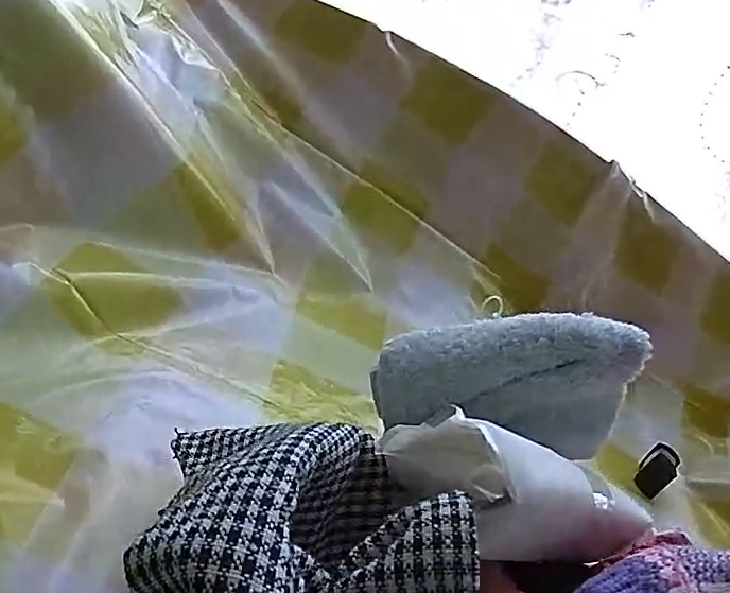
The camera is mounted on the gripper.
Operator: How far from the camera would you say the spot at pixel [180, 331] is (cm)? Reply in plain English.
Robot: 29.7 cm or so.
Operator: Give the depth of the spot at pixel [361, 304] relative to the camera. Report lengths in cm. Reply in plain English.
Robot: Roughly 41.8 cm from the viewpoint.
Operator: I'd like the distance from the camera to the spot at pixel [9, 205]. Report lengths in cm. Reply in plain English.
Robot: 25.5 cm.
